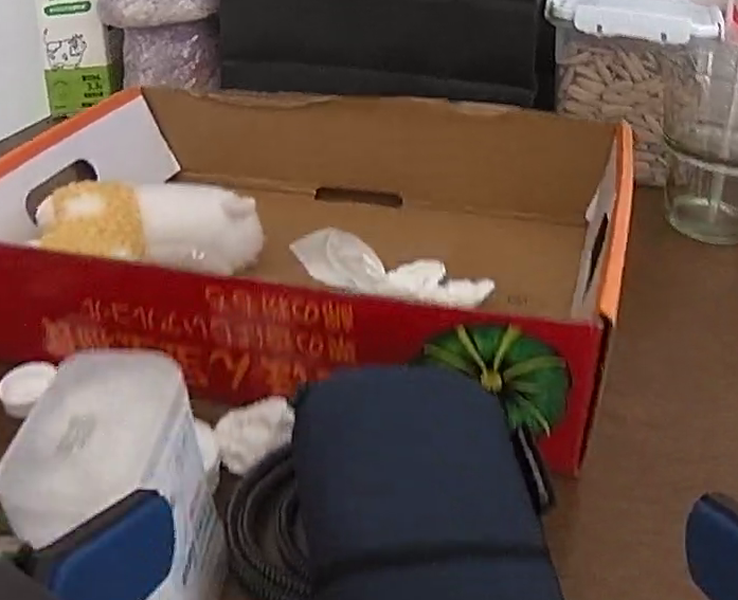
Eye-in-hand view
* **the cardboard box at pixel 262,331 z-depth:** 29.2 cm
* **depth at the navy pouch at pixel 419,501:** 20.8 cm
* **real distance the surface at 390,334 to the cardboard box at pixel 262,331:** 5.1 cm
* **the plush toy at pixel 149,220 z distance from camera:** 39.4 cm
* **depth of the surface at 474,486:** 21.5 cm
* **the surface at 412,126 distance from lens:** 47.2 cm
